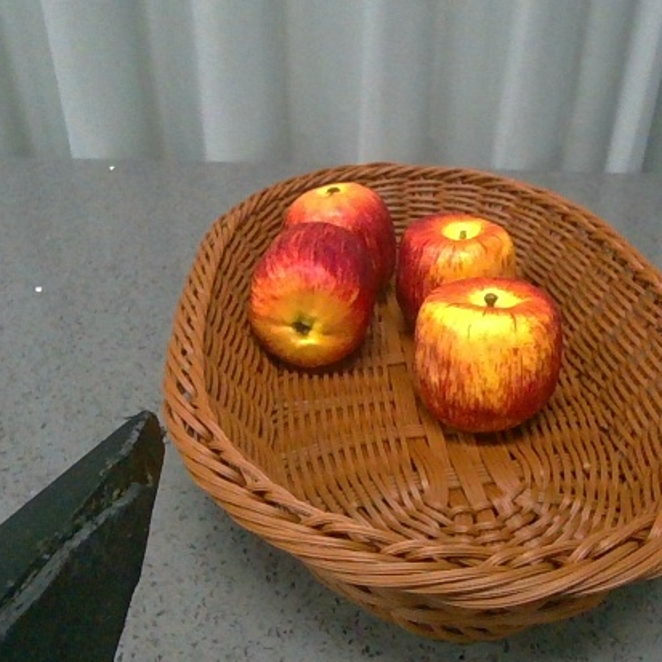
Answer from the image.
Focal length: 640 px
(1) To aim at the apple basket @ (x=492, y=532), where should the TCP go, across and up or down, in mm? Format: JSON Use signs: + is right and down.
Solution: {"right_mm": 41, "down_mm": 134}
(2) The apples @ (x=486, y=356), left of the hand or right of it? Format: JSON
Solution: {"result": "right"}
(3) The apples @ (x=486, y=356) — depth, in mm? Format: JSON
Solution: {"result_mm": 262}
